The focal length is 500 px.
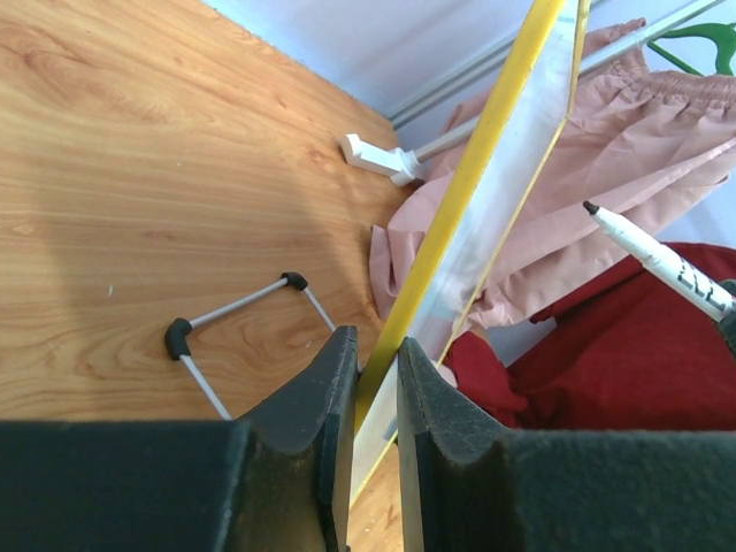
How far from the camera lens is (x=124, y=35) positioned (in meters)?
0.360

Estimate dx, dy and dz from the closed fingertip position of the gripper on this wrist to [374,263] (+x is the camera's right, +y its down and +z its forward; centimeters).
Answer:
(0.5, -3.3, 39.6)

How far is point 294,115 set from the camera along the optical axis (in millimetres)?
555

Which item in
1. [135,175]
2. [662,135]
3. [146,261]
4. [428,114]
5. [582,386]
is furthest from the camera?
[428,114]

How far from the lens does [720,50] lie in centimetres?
56.6

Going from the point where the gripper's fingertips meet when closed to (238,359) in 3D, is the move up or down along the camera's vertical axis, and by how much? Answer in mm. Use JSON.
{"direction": "down", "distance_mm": 33}

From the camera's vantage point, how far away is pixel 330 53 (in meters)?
0.698

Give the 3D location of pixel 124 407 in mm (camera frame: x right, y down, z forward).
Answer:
(-116, 63, 238)

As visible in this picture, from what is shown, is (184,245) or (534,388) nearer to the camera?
(184,245)

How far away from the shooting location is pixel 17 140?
251mm

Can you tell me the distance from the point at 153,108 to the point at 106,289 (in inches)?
6.20

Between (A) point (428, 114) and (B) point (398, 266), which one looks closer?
(B) point (398, 266)

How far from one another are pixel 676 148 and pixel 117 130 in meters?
0.517

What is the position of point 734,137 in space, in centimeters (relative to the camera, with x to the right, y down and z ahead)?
(36.0, -13.6, 47.6)

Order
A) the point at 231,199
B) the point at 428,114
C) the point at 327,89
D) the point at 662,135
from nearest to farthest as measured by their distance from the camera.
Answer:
1. the point at 231,199
2. the point at 662,135
3. the point at 327,89
4. the point at 428,114

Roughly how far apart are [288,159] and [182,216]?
0.622ft

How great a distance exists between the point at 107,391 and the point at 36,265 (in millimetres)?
67

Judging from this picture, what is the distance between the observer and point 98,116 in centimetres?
30.4

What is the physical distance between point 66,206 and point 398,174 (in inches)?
21.27

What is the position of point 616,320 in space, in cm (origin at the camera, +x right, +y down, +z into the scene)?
(37.8, 6.7, 74.1)

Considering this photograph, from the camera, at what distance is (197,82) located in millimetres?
414

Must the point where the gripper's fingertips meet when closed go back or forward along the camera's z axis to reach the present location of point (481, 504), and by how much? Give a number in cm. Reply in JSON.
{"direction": "back", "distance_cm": 10.8}

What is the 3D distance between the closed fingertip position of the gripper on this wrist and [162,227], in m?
0.214

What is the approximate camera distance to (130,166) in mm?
310

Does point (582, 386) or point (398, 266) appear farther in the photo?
point (582, 386)

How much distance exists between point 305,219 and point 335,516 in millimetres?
410

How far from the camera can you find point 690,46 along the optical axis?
2.019 feet
